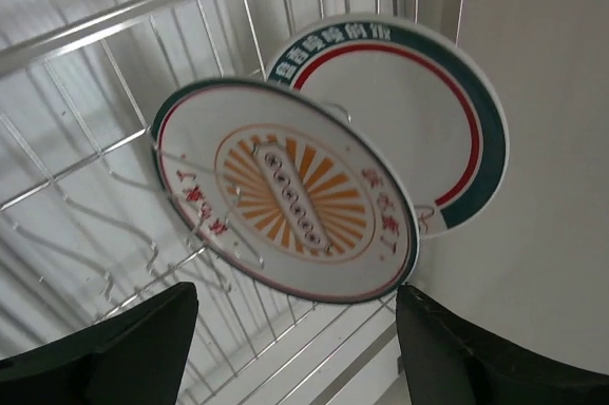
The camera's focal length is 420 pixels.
Query: If the image centre were the origin and the x-axis pointed left, would the rack located at 82,237's x value be negative or positive?
A) negative
B) positive
Result: B
Query: Using clock directions with 12 straight ahead, is the plate located at 414,94 nearer 9 o'clock or 3 o'clock for someone behind the camera facing the same way?
A) 9 o'clock
B) 3 o'clock
Result: B
